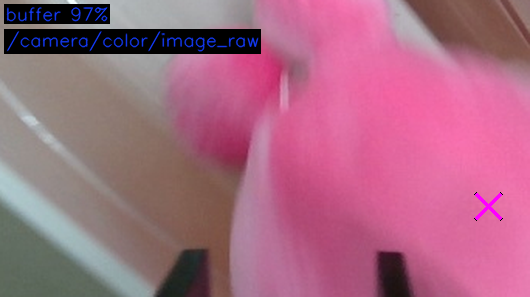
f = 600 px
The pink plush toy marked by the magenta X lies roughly 6.5 cm from the fingertips.
